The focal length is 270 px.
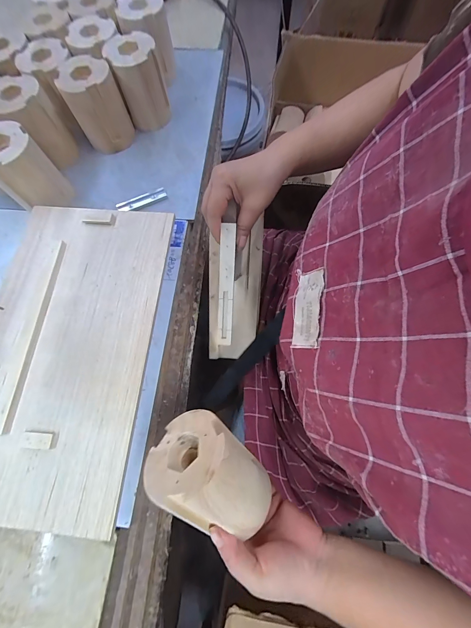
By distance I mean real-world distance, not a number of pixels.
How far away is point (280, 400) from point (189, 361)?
13.9 centimetres

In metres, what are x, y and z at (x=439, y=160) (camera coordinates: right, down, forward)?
(0.111, -0.083, 0.148)

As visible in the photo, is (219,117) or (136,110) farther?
(219,117)

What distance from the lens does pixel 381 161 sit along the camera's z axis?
0.18m

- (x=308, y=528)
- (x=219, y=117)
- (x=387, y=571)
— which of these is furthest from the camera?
(x=219, y=117)

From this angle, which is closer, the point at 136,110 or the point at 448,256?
the point at 448,256

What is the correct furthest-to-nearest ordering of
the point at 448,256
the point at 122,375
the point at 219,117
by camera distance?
the point at 219,117
the point at 122,375
the point at 448,256

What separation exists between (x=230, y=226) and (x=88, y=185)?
29.9cm

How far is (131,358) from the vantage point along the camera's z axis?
1.074 ft

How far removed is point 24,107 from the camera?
381 millimetres

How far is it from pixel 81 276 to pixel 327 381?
13.13 inches

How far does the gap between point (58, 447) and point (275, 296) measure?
33.4cm

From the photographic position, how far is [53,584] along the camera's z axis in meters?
0.28

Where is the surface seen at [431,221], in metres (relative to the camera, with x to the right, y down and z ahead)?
(0.101, -0.048, 0.141)

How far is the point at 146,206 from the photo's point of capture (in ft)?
1.42

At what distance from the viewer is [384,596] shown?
0.680 ft

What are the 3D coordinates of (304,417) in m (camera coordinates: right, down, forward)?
(0.057, 0.086, 0.227)

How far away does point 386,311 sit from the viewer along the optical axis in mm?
168

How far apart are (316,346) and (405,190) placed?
116 millimetres

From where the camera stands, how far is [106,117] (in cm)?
43.0

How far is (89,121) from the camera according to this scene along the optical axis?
0.42 m

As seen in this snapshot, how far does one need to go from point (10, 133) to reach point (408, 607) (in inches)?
25.20

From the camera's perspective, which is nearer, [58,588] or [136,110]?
[58,588]
